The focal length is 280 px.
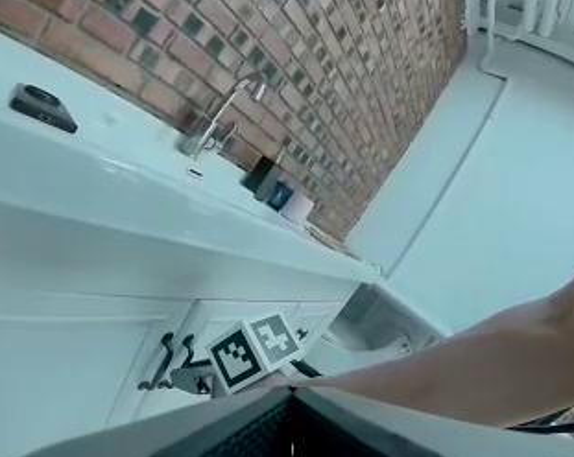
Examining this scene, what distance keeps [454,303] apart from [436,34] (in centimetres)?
153.2

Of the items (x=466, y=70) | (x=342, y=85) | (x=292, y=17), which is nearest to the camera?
(x=292, y=17)

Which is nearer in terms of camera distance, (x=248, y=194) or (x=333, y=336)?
(x=248, y=194)

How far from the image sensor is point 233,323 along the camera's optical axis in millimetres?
457

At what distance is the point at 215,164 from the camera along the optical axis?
2.520 ft

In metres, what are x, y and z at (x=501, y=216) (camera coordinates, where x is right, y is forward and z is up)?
(1.255, 1.402, 0.094)

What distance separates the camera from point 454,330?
1.391 m

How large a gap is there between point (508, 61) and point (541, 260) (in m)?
1.403

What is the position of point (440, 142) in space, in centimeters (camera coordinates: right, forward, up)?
(100.3, 168.1, 58.3)

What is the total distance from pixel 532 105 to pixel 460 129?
1.735 ft

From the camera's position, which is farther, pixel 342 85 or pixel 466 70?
pixel 466 70

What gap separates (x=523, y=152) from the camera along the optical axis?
139.2 cm

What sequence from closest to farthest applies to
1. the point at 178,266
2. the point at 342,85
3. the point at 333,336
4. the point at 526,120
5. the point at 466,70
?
the point at 178,266, the point at 342,85, the point at 333,336, the point at 526,120, the point at 466,70

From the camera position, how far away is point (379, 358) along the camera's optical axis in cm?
113.2

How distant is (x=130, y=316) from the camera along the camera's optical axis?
289 mm

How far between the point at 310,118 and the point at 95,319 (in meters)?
0.956

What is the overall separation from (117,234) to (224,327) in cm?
26.6

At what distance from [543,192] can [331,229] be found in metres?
1.308

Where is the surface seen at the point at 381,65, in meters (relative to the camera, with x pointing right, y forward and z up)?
(0.410, 1.122, 0.731)

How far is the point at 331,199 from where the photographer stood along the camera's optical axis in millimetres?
1454

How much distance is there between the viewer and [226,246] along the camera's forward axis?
0.280m

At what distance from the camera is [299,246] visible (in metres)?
0.393

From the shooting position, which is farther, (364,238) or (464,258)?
(364,238)
